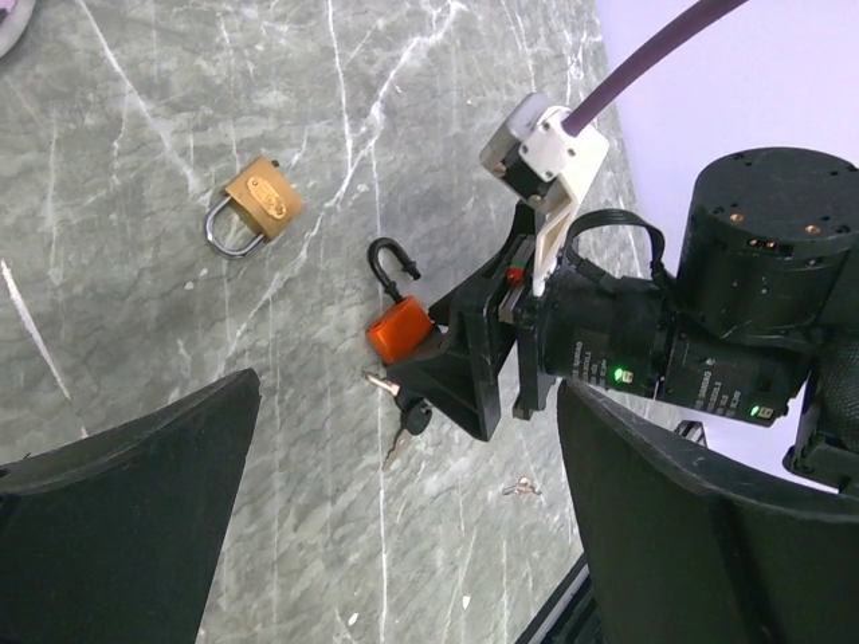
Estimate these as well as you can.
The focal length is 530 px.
With the orange-red padlock at <400, 329> as the goal, is the required motion of the brass padlock at <261, 191> to the left or to the right in the image?
Answer: right
To get the orange-red padlock at <400, 329> to the brass padlock at <261, 191>, which way does it have to go in the frame: down or up?
Answer: up
